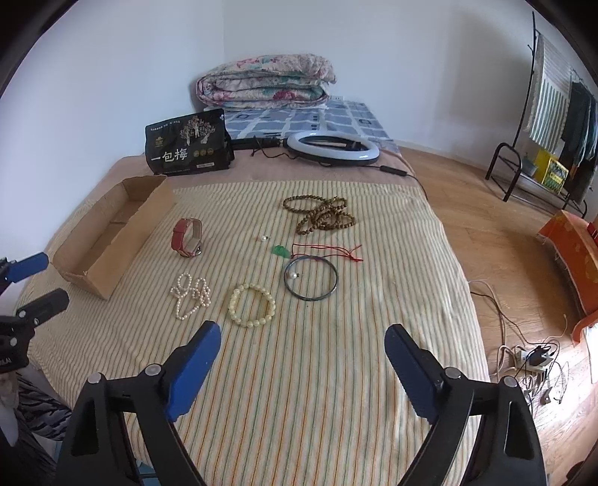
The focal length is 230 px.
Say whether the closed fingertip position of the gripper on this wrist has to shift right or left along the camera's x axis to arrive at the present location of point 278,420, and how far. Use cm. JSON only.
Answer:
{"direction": "left", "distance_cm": 2.3}

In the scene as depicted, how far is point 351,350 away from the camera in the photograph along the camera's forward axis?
0.763ft

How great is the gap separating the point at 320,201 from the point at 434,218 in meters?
0.227

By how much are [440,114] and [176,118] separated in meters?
1.766

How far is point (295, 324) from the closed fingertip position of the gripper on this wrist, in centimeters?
13.1

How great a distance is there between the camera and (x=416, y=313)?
260mm

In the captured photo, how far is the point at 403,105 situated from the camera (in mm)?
1272

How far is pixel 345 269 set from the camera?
0.307 metres

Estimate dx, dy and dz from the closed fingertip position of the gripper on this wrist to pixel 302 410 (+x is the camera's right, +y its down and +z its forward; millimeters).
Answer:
(1, 111, 62)

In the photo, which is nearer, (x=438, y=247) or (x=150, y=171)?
(x=438, y=247)

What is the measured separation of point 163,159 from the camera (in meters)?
0.477

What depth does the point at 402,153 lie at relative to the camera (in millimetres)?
1431

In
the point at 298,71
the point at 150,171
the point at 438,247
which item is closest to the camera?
the point at 438,247

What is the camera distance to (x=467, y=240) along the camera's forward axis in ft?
2.758

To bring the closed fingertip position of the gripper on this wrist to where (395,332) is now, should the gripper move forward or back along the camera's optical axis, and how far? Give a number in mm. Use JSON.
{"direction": "back", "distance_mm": 35}

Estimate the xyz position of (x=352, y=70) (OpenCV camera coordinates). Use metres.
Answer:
(0.358, -1.299, 1.146)

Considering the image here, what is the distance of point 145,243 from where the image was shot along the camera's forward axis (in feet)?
1.104

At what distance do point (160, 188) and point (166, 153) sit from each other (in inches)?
8.14

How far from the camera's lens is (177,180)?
0.492m

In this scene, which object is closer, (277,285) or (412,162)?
(277,285)

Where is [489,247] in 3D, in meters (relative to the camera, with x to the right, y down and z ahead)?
(0.887, -0.060, 0.813)

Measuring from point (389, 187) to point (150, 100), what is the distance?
3.369ft

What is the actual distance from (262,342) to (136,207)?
0.411 m

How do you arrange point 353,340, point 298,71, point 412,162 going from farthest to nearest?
point 412,162 > point 298,71 > point 353,340

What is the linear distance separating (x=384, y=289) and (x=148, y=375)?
0.281 meters

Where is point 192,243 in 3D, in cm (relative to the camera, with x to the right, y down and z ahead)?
(-16.8, -2.6, 33.0)

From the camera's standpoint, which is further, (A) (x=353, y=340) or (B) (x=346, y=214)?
(B) (x=346, y=214)
